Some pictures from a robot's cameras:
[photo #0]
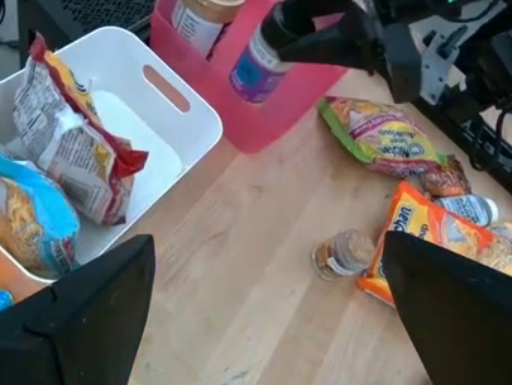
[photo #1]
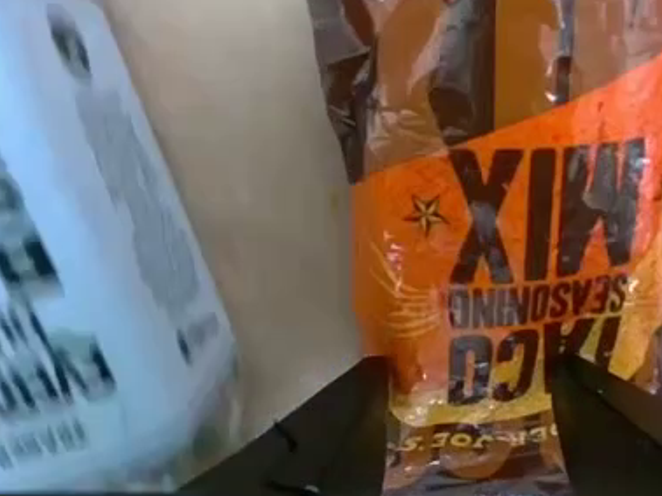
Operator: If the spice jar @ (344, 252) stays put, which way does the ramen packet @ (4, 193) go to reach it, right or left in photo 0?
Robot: Right.
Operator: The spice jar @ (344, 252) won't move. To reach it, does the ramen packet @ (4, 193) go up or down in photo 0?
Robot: Down.
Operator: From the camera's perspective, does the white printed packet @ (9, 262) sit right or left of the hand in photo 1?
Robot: Left.
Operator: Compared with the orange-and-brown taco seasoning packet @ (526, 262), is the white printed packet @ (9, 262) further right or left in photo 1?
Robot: Left.
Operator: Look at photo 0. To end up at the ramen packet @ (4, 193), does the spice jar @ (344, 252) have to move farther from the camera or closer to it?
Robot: Closer.
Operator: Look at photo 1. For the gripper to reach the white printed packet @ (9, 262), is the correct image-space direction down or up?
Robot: Up.
